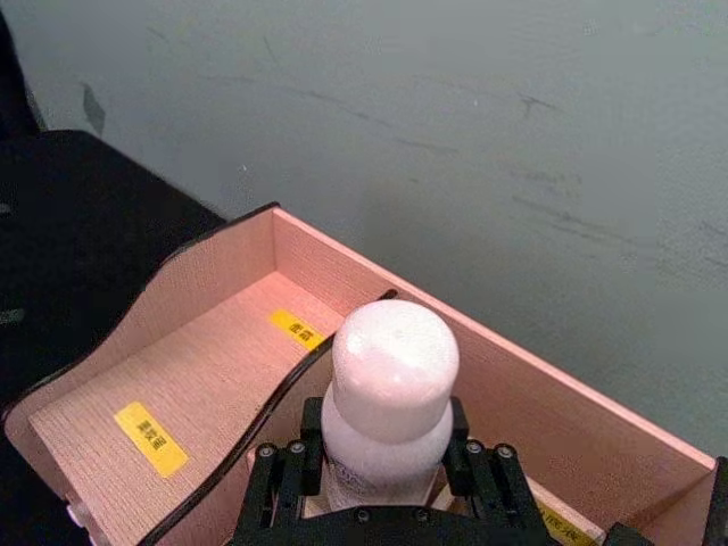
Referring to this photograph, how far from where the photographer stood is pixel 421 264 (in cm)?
37.2

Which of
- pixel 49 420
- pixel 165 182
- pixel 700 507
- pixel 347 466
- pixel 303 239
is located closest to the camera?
pixel 347 466

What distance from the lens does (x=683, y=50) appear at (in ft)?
0.661

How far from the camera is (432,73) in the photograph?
284mm

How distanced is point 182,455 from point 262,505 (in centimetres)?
12.6

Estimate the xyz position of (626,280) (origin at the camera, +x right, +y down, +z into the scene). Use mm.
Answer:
(160, 4, 268)

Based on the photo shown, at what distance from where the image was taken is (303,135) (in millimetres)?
388

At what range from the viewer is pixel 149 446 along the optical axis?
224 millimetres

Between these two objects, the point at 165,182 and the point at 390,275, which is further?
the point at 165,182

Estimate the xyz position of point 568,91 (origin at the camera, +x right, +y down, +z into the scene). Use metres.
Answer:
(0.112, -0.098, 0.239)

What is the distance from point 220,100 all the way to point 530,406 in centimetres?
39.2

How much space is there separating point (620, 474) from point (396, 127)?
0.817ft

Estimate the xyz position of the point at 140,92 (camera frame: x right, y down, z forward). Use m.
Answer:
(-0.264, -0.217, 0.533)

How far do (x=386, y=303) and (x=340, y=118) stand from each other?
0.258 m

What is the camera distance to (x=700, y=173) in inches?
8.63

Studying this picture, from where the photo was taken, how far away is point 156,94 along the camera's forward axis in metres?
0.513

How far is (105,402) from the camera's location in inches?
9.51

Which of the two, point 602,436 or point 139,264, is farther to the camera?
point 139,264

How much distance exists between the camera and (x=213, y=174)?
1.686 feet

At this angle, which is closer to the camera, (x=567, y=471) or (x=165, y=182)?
(x=567, y=471)

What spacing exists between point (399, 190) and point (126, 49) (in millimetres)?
387

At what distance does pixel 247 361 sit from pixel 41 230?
37.4 cm

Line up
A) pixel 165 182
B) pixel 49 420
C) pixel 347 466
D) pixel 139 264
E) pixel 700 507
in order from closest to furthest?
pixel 347 466 → pixel 700 507 → pixel 49 420 → pixel 139 264 → pixel 165 182
